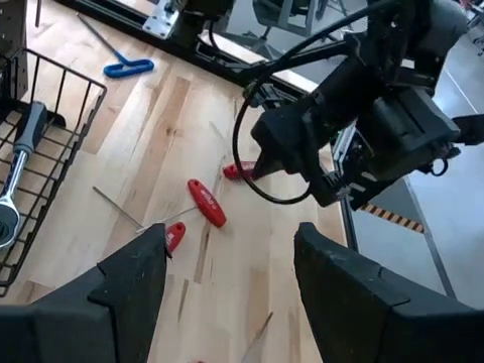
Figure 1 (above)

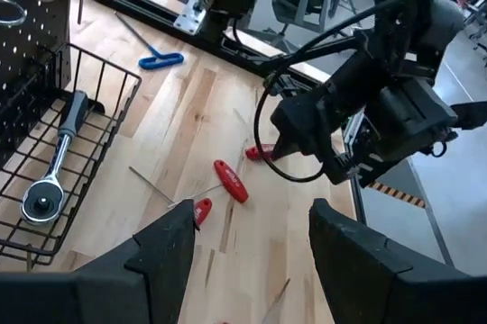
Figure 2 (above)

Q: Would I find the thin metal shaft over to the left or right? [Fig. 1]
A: left
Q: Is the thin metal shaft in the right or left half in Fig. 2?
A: left
